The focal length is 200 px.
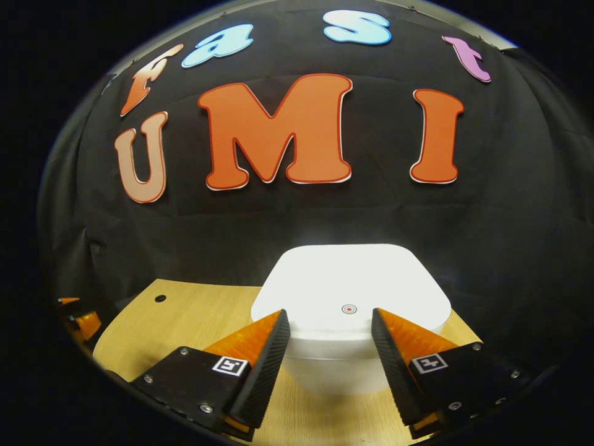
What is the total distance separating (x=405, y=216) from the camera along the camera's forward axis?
1.537ft

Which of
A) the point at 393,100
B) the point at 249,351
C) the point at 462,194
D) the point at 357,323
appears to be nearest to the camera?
the point at 249,351

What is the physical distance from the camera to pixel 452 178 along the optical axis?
0.40 meters

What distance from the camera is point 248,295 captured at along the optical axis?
0.57 metres

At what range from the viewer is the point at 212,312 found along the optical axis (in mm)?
489

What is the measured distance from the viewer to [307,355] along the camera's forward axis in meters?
0.14

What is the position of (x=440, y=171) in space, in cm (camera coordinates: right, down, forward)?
(35.9, -15.7, 39.6)

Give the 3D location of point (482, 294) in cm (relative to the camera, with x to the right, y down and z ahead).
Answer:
(63.9, 28.7, 41.9)

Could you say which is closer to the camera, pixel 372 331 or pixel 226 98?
pixel 372 331

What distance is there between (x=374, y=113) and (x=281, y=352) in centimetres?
48.1

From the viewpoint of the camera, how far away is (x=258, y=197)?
0.47 m

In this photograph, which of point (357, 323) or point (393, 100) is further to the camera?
point (393, 100)

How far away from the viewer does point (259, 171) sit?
433mm

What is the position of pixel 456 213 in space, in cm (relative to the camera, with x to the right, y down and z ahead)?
(46.7, -3.7, 44.8)

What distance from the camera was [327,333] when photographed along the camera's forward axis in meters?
0.14

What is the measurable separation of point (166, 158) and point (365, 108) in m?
0.51

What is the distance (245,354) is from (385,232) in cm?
49.4

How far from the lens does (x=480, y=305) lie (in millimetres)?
422

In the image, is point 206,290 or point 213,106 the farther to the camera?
point 206,290

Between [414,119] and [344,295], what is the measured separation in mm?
451

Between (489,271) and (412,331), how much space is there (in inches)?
25.73

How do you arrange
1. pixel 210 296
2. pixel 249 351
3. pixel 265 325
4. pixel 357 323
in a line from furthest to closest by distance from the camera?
pixel 210 296 > pixel 357 323 > pixel 265 325 > pixel 249 351

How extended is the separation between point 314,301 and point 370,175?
1.164 ft
